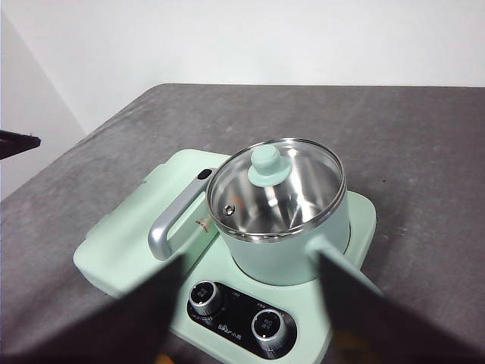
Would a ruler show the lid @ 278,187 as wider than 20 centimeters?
no
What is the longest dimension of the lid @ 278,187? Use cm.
15.3
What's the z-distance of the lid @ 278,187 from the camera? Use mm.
370
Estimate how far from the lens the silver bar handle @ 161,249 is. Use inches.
16.0
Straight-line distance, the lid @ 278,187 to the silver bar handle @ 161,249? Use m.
0.160
